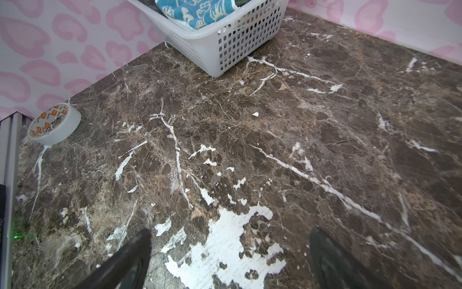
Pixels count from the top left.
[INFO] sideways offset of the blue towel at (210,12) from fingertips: 3 cm to the left
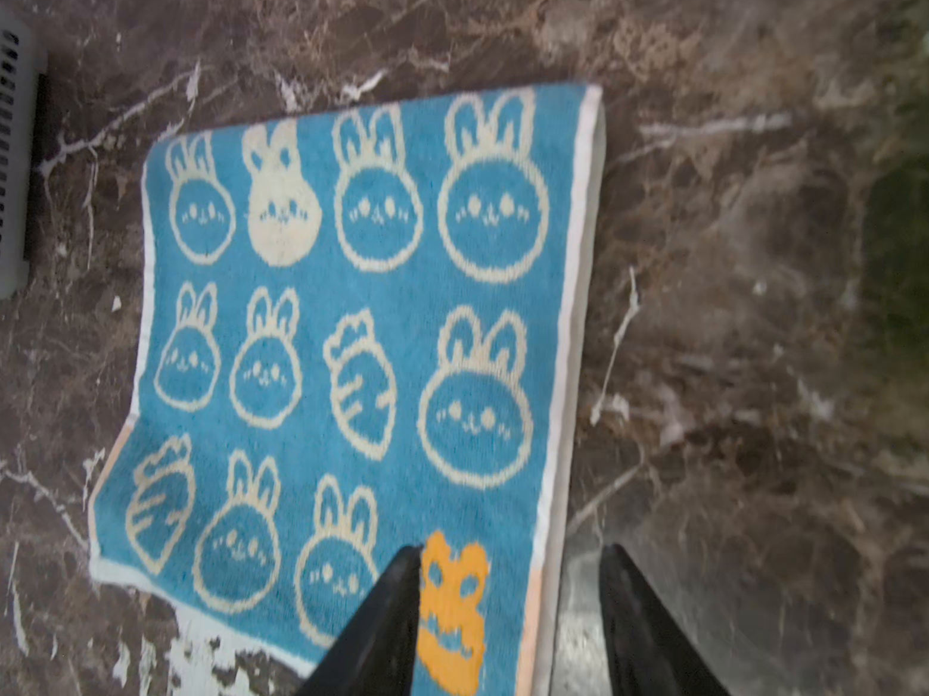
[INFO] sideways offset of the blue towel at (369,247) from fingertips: 6 cm to the left
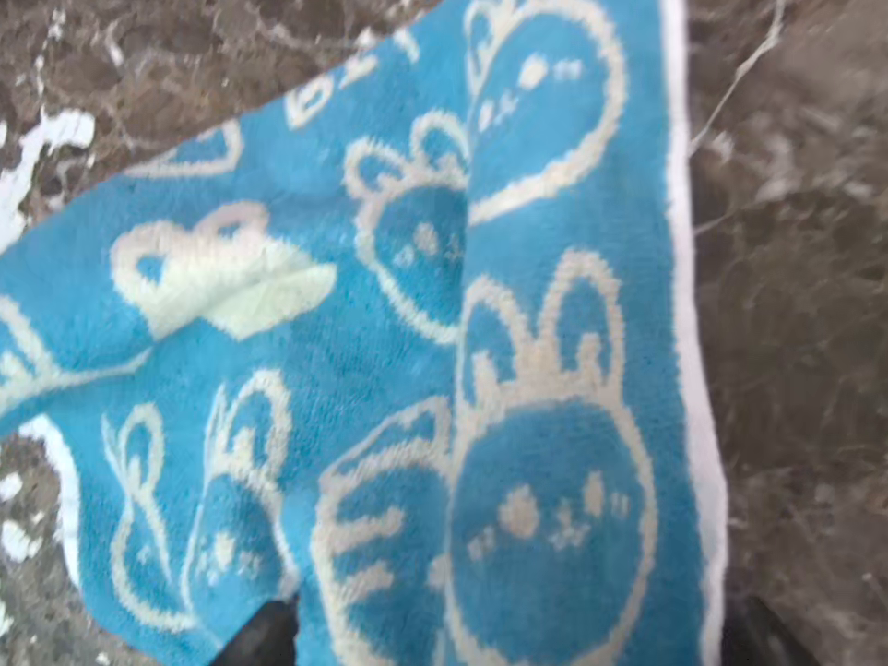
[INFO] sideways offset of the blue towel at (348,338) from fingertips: 4 cm to the left
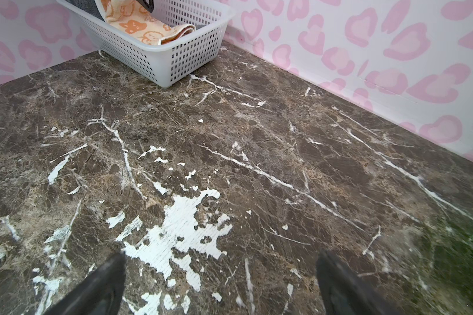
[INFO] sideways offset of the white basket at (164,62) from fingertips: 10 cm to the left
